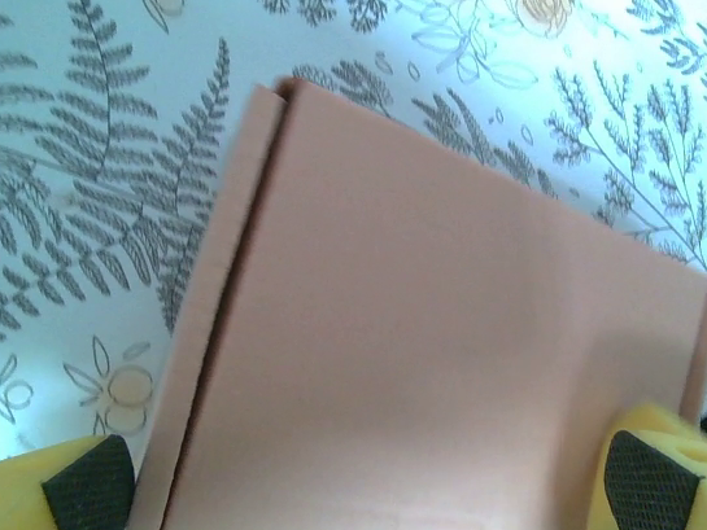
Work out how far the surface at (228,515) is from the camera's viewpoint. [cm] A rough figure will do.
10
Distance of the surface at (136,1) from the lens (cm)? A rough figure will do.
13
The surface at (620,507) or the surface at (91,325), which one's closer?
surface at (620,507)
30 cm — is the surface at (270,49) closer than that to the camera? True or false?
true
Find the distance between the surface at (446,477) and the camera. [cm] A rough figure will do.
11
